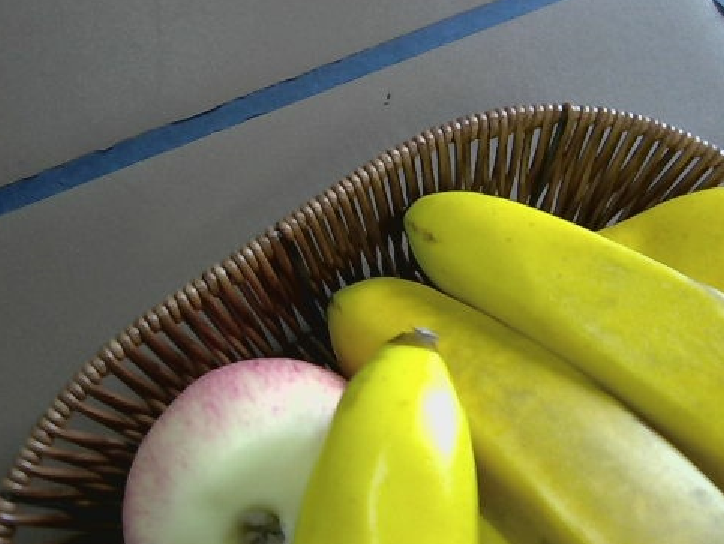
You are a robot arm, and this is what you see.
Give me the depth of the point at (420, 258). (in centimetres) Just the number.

22

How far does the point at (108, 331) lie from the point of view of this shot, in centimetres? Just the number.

24

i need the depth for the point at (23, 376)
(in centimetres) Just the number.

24

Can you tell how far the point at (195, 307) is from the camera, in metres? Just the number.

0.21

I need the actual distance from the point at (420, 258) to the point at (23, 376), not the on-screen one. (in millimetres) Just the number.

143

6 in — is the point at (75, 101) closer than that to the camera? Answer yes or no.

No.

